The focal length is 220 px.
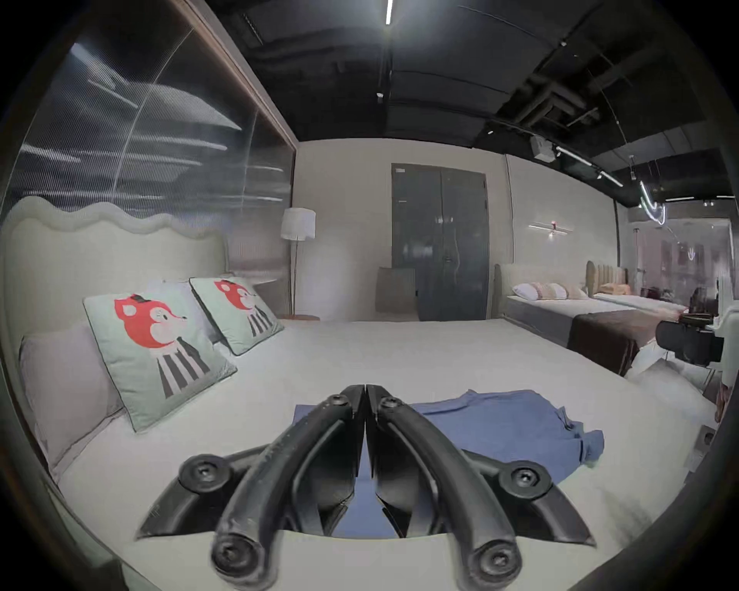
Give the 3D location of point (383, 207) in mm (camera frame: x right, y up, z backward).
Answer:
(176, 1178, -2795)

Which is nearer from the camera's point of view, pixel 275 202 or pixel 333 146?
pixel 275 202

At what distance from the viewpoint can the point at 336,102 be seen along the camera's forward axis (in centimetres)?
255.3

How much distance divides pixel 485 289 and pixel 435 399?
114.38 inches

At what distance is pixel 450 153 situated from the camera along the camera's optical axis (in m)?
2.693

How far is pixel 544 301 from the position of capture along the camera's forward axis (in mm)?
2185

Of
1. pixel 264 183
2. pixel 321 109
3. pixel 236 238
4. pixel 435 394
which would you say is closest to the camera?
pixel 435 394

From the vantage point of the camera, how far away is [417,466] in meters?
0.057

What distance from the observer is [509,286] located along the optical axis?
268.5 centimetres

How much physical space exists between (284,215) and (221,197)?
0.814 metres

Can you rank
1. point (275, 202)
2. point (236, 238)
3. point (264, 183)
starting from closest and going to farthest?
point (236, 238)
point (264, 183)
point (275, 202)

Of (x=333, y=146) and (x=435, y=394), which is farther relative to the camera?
(x=333, y=146)

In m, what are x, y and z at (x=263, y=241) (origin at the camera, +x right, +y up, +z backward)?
(-1.114, 0.555, -2.067)

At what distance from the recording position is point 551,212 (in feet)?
9.036

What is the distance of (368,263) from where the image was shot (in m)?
2.872

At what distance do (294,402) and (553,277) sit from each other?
380.6cm

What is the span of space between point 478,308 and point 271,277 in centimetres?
283.4

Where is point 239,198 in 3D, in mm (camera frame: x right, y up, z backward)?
(-1115, 830, -1548)

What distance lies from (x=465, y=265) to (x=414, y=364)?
2559 mm

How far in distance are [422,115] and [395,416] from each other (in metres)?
3.121

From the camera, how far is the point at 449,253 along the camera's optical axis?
289.2 centimetres

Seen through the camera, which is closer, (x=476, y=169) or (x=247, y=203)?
(x=247, y=203)

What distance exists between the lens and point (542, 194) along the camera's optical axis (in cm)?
272.1
